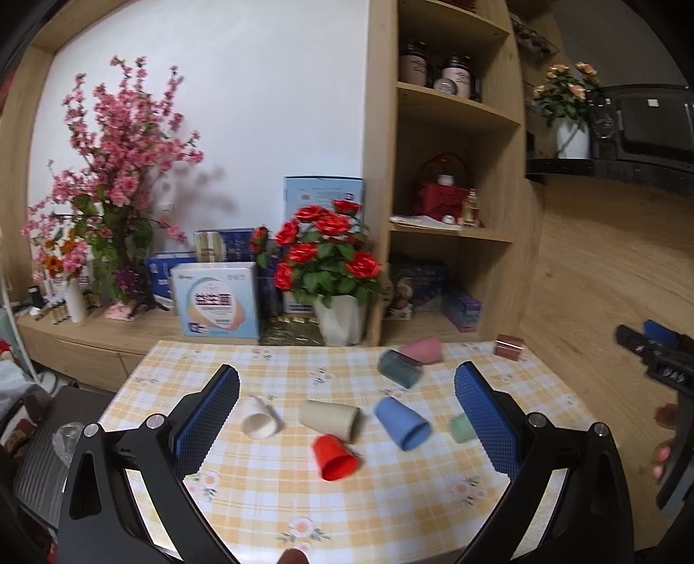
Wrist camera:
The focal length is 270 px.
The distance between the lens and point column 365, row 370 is 67 centimetres.
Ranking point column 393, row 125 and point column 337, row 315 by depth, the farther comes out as point column 337, row 315.
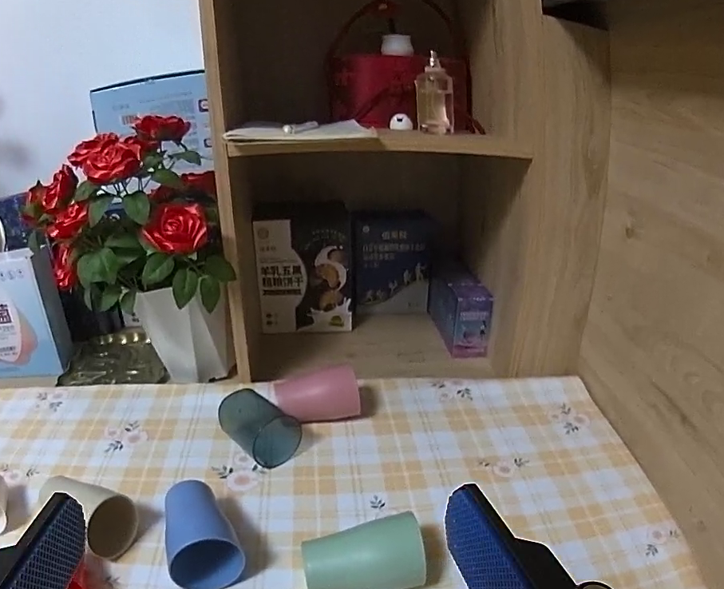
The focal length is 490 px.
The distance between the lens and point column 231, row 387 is 72 centimetres.
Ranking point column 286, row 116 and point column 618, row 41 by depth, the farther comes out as point column 286, row 116.
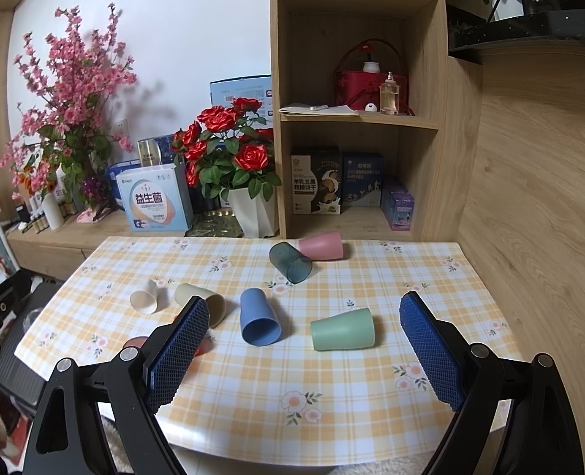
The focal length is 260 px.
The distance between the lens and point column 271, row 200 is 76 centimetres.
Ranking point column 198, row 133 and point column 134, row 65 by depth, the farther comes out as point column 134, row 65.
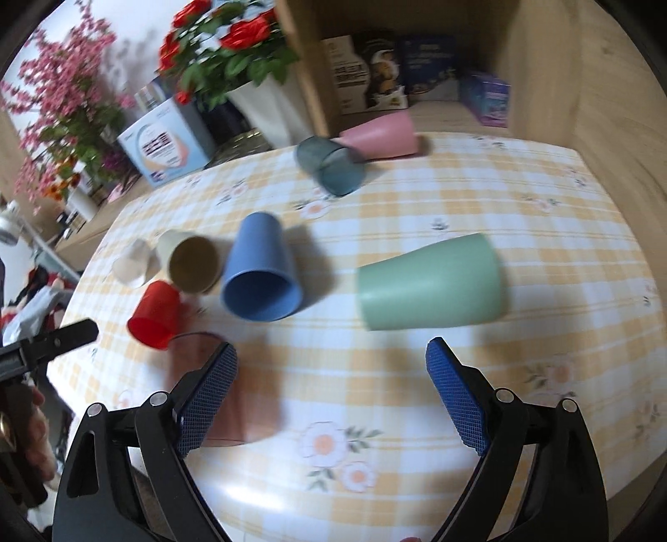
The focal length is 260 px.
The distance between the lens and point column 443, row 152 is 35 centimetres.
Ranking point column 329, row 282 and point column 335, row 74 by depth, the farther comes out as point column 335, row 74.
